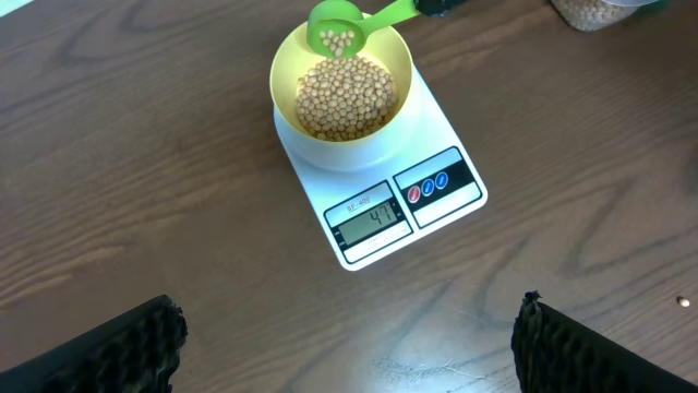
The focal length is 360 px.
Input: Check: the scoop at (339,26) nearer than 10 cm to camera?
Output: no
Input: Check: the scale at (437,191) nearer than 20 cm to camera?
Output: no
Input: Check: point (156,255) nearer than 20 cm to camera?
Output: no
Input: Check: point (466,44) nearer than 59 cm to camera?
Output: yes
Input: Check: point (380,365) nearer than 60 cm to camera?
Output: yes
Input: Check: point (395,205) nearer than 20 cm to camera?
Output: no
